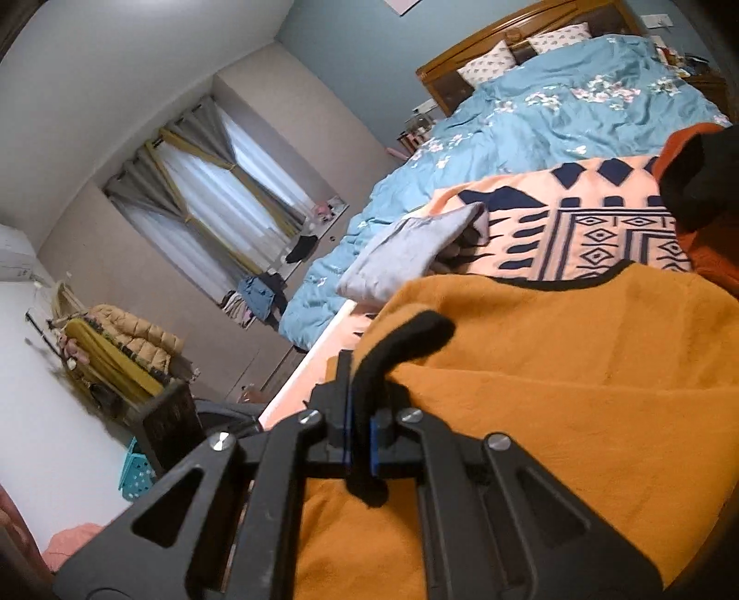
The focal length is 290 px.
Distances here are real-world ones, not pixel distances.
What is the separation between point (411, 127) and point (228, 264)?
216.1 cm

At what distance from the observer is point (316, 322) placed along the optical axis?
3.388 ft

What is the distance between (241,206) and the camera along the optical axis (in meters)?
2.586

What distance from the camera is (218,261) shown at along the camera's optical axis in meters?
2.471

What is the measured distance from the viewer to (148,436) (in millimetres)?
159

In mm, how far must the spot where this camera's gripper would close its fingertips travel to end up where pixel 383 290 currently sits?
319

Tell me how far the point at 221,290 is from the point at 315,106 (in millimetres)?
2084

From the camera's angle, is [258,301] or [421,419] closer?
[421,419]

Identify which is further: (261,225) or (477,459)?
(261,225)

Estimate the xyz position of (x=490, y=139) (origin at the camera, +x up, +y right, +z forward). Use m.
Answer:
(0.572, 0.498, 0.875)

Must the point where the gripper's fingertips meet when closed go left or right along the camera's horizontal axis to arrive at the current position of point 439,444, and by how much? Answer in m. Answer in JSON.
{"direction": "right", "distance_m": 0.022}

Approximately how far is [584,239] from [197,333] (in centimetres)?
242.2

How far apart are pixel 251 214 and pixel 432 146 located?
191.5 cm

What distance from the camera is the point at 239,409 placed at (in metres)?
1.489

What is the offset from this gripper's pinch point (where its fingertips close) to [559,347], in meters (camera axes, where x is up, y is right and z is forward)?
(-0.016, 0.186, 0.083)

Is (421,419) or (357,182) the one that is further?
(357,182)

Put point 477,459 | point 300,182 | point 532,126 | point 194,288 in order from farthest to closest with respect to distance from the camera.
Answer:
point 300,182
point 194,288
point 532,126
point 477,459

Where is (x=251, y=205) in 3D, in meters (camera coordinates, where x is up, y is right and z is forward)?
(0.868, -1.077, 2.634)

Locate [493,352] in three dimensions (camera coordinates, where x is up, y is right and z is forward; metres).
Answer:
(-0.063, 0.137, 0.261)

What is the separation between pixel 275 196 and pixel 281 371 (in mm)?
1702

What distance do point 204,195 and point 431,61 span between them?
93.91 inches

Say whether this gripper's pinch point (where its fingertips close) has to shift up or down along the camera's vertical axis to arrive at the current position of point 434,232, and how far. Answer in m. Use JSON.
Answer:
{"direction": "up", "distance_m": 0.129}

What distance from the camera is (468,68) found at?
1.429 m

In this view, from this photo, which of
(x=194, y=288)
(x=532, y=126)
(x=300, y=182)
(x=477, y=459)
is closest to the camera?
(x=477, y=459)

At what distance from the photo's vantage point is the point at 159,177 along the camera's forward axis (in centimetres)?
203.6

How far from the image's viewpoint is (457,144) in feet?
3.892

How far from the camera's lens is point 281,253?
9.246 feet
